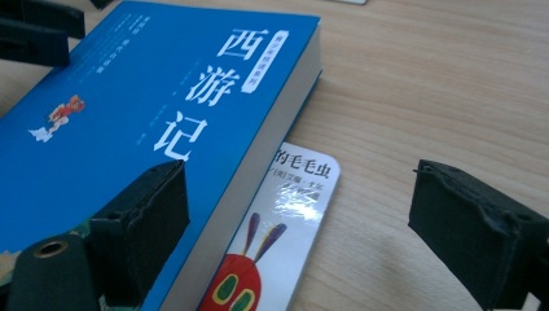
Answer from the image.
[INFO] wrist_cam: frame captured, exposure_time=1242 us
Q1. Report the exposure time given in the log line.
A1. 1242 us

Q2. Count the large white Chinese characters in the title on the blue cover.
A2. Three characters

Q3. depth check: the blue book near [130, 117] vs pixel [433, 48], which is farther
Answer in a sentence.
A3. The farther one is pixel [433, 48].

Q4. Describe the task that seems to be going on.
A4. The gripper seems to be handling or approaching books on a table.

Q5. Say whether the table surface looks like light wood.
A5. Yes, the table has a light wood-grain surface.

